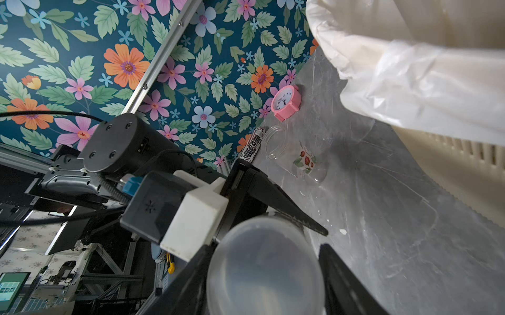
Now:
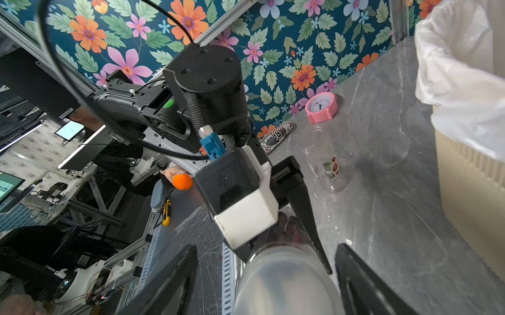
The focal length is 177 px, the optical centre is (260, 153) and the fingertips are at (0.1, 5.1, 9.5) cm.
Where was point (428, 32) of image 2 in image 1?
[314, 7]
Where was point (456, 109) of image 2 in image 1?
[359, 81]
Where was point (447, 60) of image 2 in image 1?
[329, 33]
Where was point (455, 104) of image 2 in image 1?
[359, 74]
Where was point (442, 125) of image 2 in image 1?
[348, 102]
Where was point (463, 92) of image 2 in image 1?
[356, 62]
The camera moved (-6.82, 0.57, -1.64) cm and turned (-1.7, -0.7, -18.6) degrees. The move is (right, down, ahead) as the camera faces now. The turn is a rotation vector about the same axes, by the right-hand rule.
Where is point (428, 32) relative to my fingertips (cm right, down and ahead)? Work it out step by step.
In image 1: (314, 7)
Lens distortion: small
Without the rotation = (314, 7) rotated by (1.7, 0.7, 18.6) degrees = (364, 23)
Shift in x = 364 − 428 = -64 px
Pixels from centre = 364 − 260 = 104 px
Depth = (focal length × move right − pixels from centre × move ahead) / shift = (177 × (-6.82) − 104 × (-1.64)) / (-64) = (-1207.14 − (-170.56)) / (-64) = -1036.58 / (-64) = 16.2 cm
Right of the camera ≈ 15.4 cm
Down from the camera ≈ -10.4 cm
Offset = (right, down, depth) − fingertips = (15.4, -10.4, 16.2) − (0.1, 5.1, 9.5) = (15.3, -15.5, 6.7) cm
If I closed now, would that point be between the fingertips? no
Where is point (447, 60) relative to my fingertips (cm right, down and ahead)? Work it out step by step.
In image 1: (329, 33)
Lens distortion: small
Without the rotation = (329, 33) rotated by (1.7, 0.7, 18.6) degrees = (369, 54)
Shift in x = 369 − 447 = -78 px
Pixels from centre = 369 − 260 = 109 px
Depth = (focal length × move right − pixels from centre × move ahead) / shift = (177 × (-6.82) − 109 × (-1.64)) / (-78) = (-1207.14 − (-178.76)) / (-78) = -1028.38 / (-78) = 13.2 cm
Right of the camera ≈ 14.0 cm
Down from the camera ≈ -6.5 cm
Offset = (right, down, depth) − fingertips = (14.0, -6.5, 13.2) − (0.1, 5.1, 9.5) = (13.9, -11.6, 3.7) cm
If I closed now, would that point be between the fingertips? no
